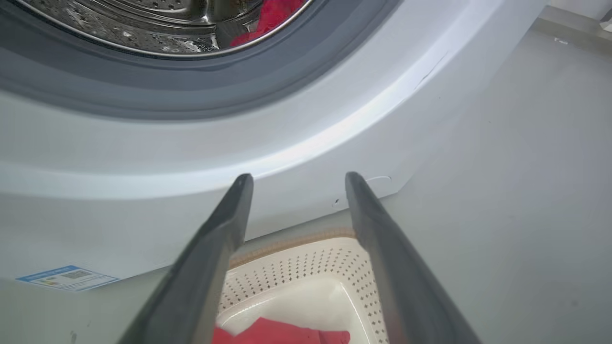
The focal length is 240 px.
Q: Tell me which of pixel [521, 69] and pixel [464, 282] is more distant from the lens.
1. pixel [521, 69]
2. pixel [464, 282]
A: 1
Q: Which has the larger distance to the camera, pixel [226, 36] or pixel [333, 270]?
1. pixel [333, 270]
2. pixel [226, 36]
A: 1
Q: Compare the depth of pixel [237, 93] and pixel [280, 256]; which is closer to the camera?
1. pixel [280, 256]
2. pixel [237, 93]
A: 2
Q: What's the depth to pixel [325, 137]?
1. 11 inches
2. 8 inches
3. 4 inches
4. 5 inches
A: 1
